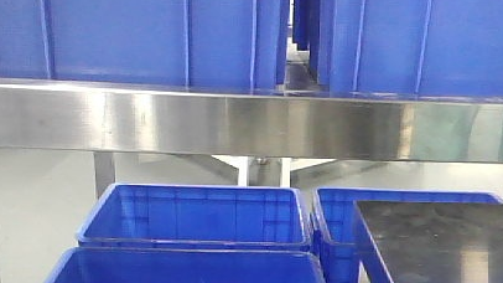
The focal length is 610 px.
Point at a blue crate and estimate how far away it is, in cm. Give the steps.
Position in the image: (136, 216)
Endpoints: (90, 215), (305, 220)
Apparent size = sqrt((305 - 90)^2 + (220 - 215)^2) = 215 px
Real size: about 43.8 cm
Depth = focal length * real size / apparent size = 610 * 43.8 / 215 = 124.3 cm
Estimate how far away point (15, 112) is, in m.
0.568
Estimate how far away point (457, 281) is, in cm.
47.0
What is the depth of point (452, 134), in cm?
58.9
